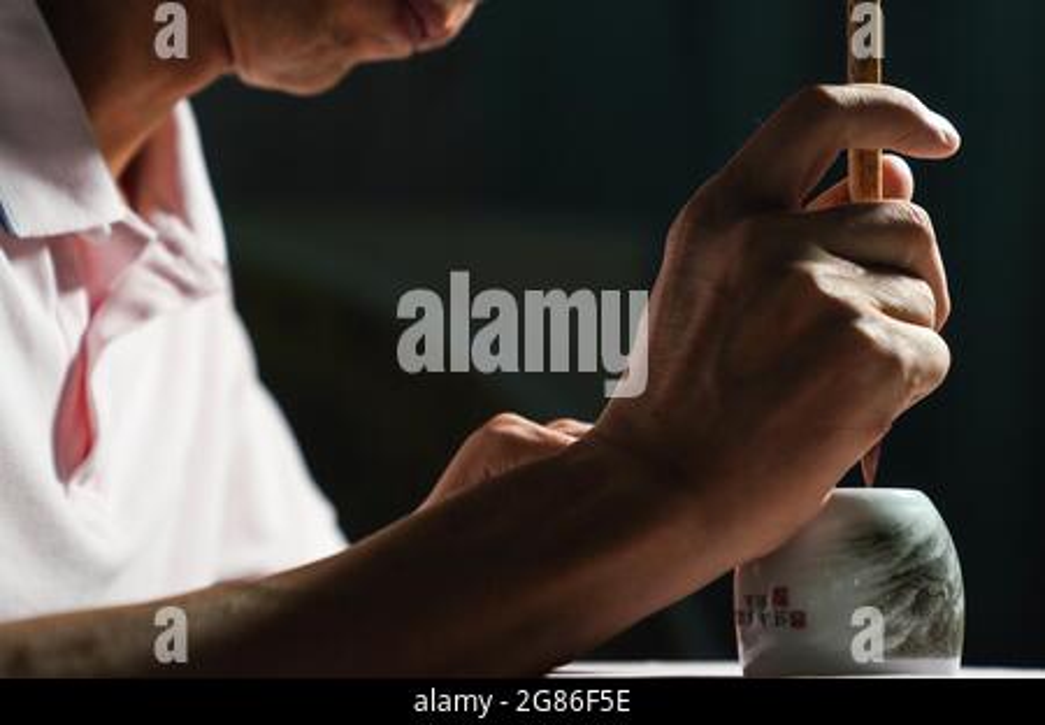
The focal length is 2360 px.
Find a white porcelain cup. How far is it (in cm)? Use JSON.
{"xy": [855, 593], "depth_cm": 70.8}
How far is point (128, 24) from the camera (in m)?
1.019
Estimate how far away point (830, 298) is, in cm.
68.4
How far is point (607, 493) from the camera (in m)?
0.694
